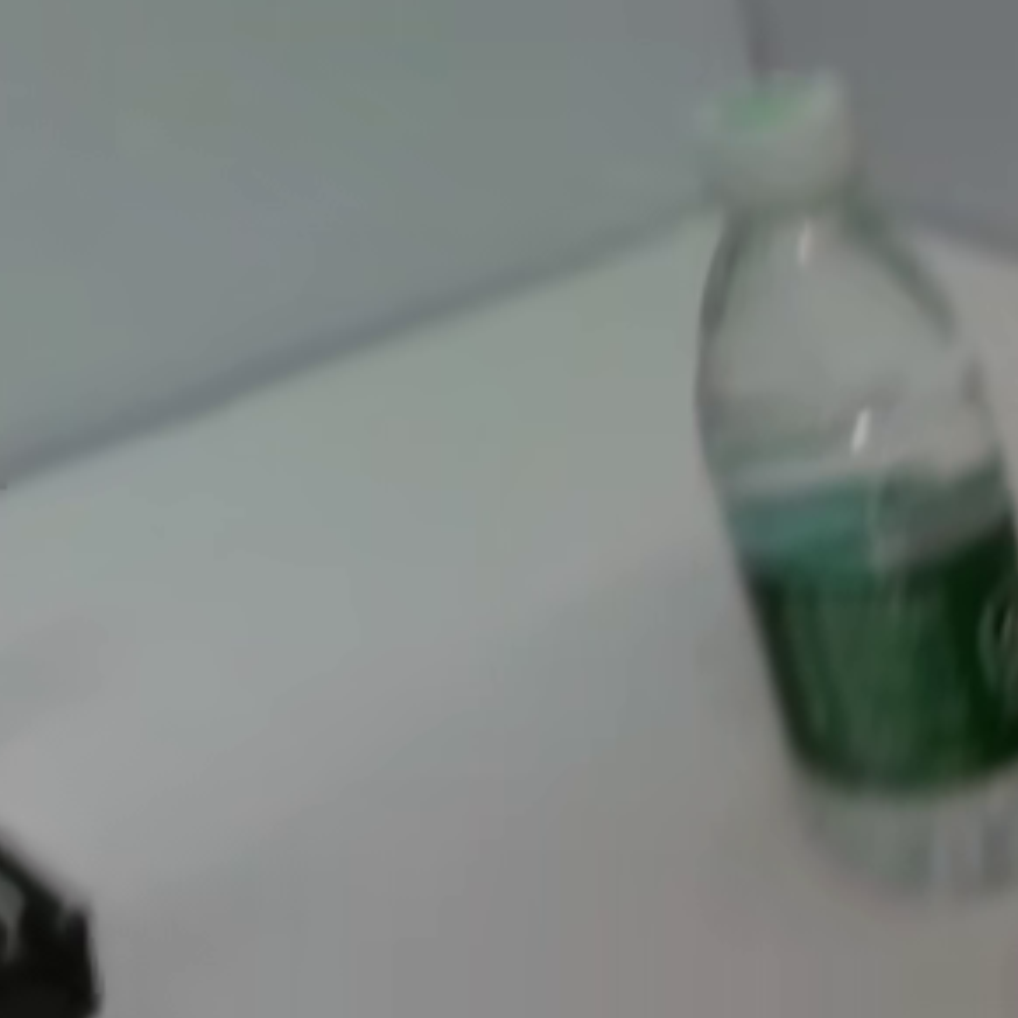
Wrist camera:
<question>Compared to 5.8 centimeters, is the bottle cap at pixel column 778, row 148 wider?</question>
<answer>no</answer>
<question>Quick one: depth of the bottle cap at pixel column 778, row 148? Reply in plain English.</question>
<answer>It's roughly 42 centimeters from the lens.</answer>
